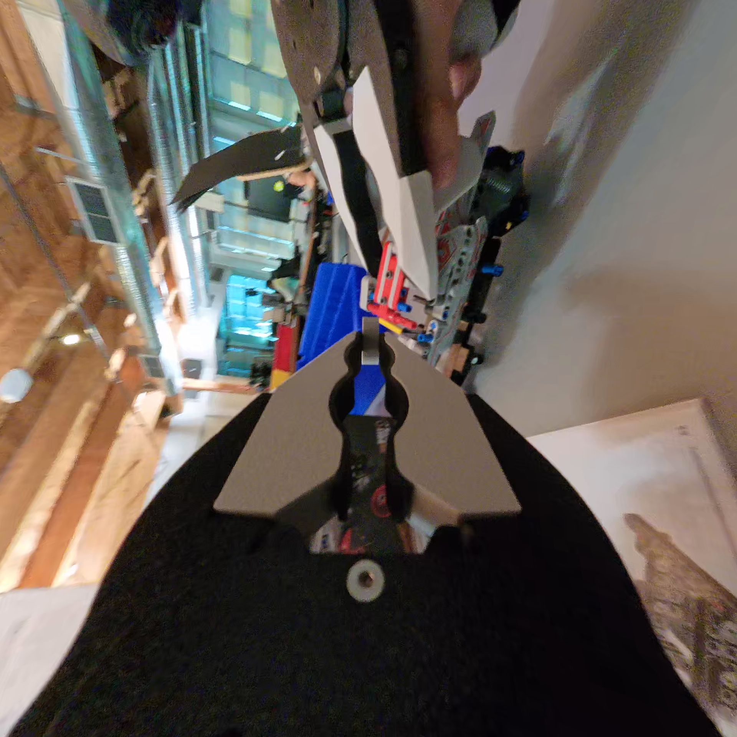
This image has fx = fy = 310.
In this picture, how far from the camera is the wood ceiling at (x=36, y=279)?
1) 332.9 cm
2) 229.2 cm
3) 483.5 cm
1) 332.9 cm
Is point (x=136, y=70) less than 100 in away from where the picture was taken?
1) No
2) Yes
1) No
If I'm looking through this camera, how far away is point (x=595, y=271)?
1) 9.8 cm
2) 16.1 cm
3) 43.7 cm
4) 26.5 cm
2) 16.1 cm
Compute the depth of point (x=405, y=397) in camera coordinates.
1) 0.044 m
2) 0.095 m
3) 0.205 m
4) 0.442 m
2) 0.095 m
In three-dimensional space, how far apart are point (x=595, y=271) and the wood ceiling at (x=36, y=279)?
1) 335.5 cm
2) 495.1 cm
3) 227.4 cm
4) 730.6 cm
2) 495.1 cm
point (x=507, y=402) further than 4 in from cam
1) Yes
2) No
1) Yes
